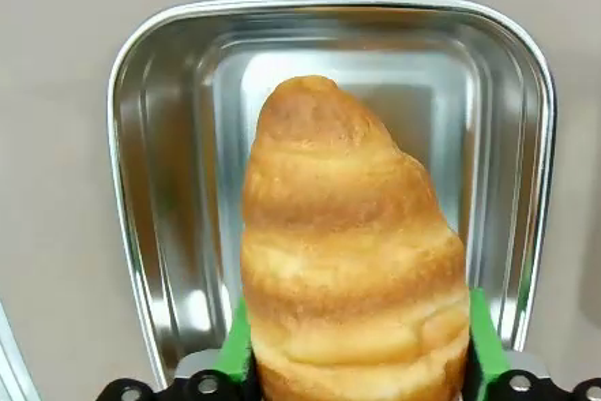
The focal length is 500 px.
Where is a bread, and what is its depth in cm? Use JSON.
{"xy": [355, 262], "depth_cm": 10.2}
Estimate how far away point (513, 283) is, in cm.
15.3
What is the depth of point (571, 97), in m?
0.180
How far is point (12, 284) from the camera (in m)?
0.222
